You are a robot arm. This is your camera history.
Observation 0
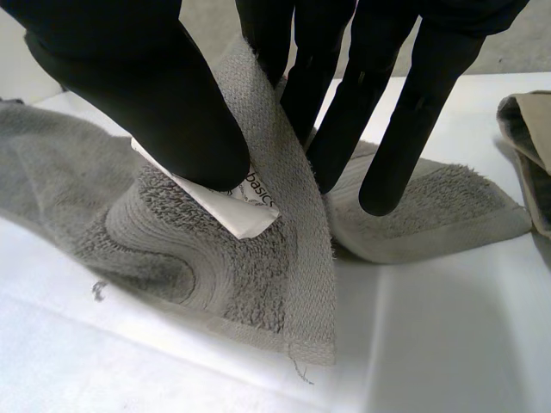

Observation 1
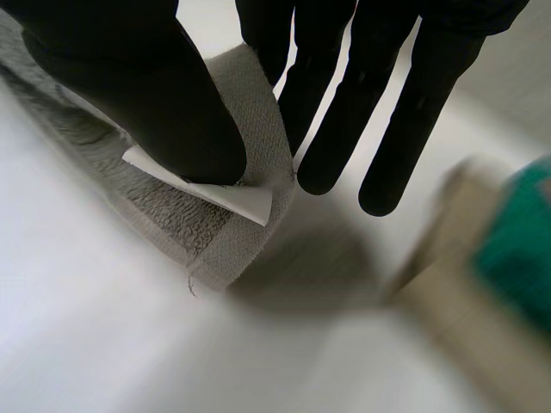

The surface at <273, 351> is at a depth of 0.220 metres.
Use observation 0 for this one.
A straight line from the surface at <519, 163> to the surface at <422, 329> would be 0.176 metres long.
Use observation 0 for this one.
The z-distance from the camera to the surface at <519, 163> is 0.270 metres.
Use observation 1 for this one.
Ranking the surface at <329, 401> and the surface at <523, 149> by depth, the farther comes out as the surface at <523, 149>.
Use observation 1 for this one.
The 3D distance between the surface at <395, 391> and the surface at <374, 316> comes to 0.051 metres.
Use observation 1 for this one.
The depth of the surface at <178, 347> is 0.209 metres.
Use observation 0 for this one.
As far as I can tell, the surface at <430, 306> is 0.194 metres from the camera.
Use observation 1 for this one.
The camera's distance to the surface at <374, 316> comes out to 0.253 metres.
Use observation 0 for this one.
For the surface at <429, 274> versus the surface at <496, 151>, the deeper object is the surface at <496, 151>.
